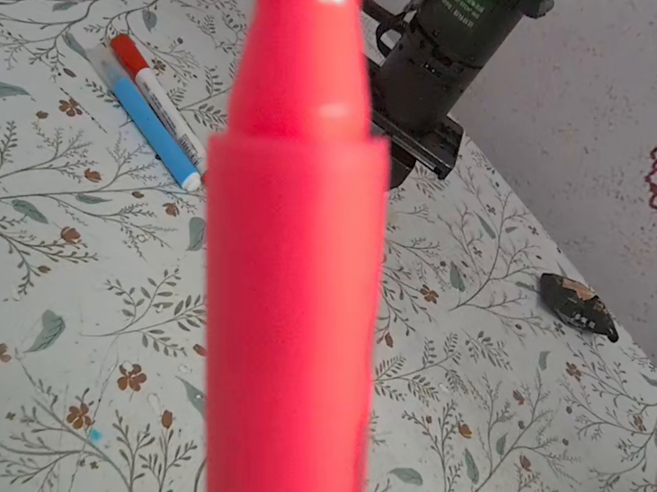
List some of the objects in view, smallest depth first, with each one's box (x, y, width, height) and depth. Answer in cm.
- blue marker: [93, 45, 108, 146]; 43.5 cm
- small black object: [538, 273, 81, 69]; 58.2 cm

